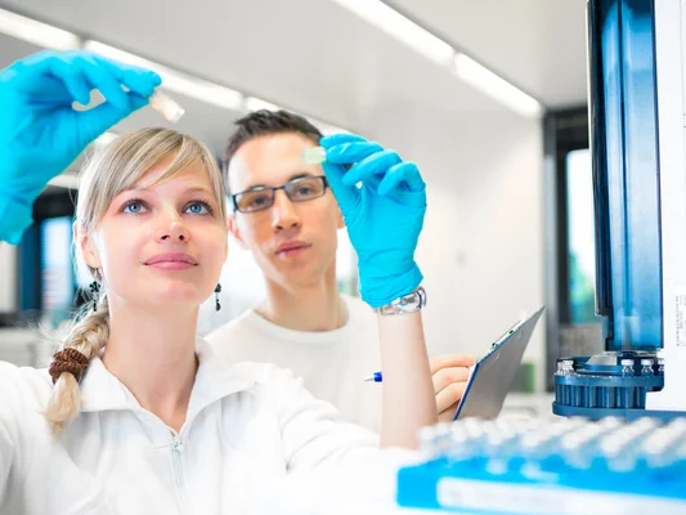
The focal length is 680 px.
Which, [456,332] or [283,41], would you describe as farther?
[456,332]

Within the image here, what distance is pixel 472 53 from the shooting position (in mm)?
3867

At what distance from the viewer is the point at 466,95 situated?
467cm

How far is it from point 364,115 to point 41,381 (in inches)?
164

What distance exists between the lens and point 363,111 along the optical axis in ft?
16.0

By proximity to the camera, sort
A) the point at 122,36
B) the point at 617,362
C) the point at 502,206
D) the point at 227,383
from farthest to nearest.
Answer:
the point at 502,206
the point at 122,36
the point at 227,383
the point at 617,362

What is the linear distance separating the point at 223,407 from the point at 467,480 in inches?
29.9

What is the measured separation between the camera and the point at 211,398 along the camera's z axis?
107cm

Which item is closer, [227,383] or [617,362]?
[617,362]

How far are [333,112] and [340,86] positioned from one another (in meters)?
0.44

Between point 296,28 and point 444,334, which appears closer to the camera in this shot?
point 296,28

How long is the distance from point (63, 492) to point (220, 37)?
115 inches

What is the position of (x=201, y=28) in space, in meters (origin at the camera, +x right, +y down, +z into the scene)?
(-0.69, -1.11, 3.33)

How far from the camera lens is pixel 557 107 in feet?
15.6

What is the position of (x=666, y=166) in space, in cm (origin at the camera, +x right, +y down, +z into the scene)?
(39, -11, 83)

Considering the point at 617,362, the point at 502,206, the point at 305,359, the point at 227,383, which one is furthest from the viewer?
the point at 502,206

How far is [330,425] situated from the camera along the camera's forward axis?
1130 mm

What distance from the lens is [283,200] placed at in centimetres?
154

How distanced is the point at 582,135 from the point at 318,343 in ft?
12.4

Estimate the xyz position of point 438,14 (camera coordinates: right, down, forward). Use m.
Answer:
(0.47, -1.19, 3.35)

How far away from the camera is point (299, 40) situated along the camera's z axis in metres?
3.56

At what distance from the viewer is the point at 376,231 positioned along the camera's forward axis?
104 centimetres

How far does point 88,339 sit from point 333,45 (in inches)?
113
